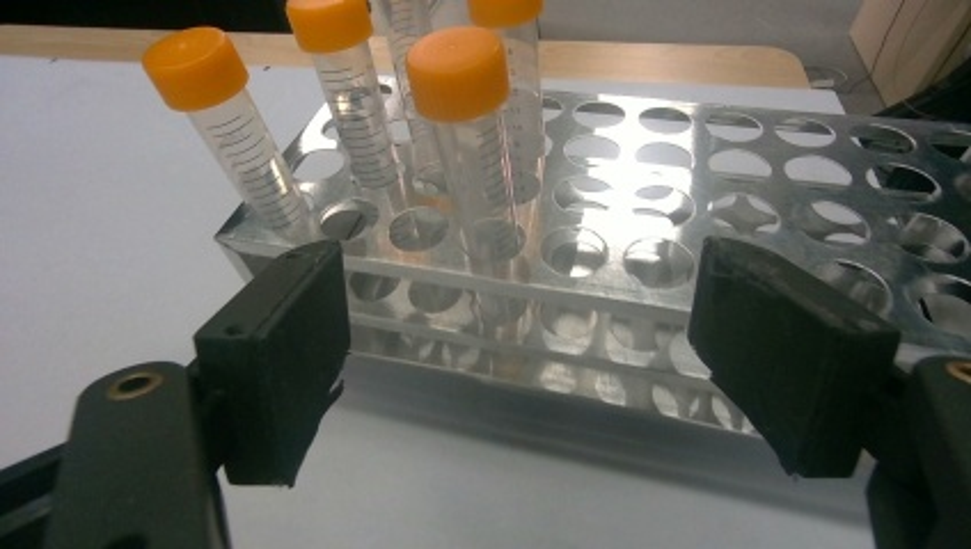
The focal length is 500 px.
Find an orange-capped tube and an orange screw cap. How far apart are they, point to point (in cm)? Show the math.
Orange-capped tube: pixel (193, 65), depth ≈ 11.4 cm
Orange screw cap: pixel (333, 28), depth ≈ 12.8 cm
Offset in the image plane ≈ 3.2 cm
Depth offset = 12.8 - 11.4 = 1.4 cm
Straight-line distance = √(offset in the image plane² + depth offset²) = √(3.2² + 1.4²) = 3.5 cm
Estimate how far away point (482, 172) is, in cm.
11.9
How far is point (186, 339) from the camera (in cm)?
22.0
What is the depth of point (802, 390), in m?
0.072
